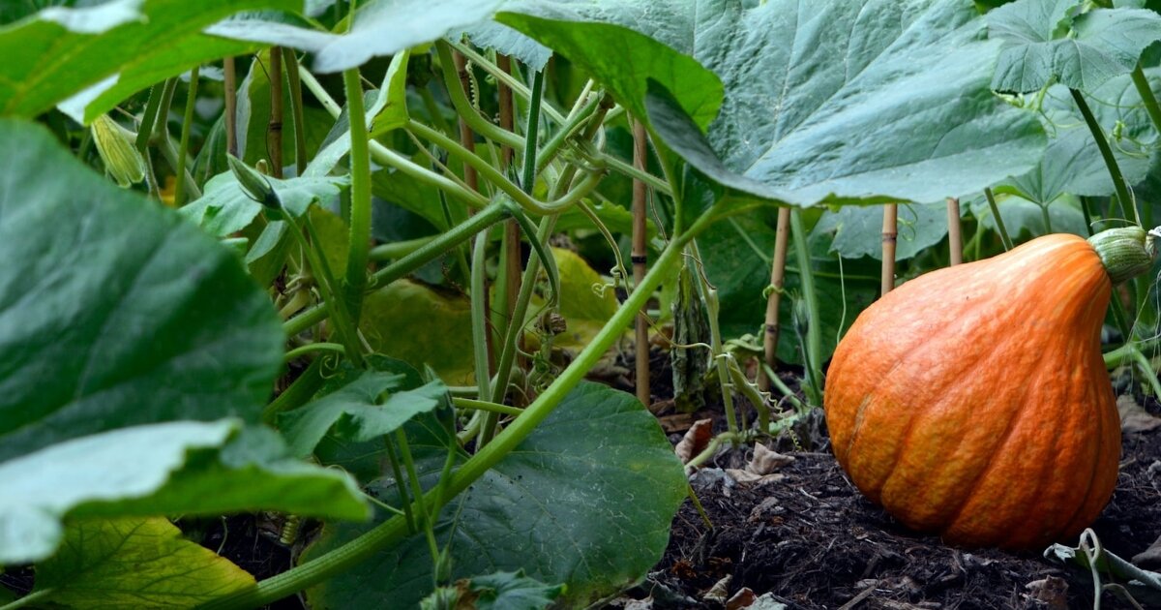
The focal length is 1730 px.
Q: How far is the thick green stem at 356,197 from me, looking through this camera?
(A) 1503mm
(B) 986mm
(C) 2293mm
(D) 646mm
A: (B)
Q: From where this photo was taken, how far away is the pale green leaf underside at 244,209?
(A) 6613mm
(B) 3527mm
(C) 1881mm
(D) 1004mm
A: (D)
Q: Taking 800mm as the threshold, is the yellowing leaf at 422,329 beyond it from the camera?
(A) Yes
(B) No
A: (A)
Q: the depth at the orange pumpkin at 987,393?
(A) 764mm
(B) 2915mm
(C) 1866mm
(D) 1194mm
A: (D)
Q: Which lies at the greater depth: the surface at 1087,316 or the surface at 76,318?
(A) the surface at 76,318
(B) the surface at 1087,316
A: (B)
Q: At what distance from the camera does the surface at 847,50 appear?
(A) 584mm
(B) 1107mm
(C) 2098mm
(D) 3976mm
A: (B)
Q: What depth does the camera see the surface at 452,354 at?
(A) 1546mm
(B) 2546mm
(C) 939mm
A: (A)
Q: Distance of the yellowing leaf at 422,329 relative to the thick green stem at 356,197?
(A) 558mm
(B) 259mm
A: (A)
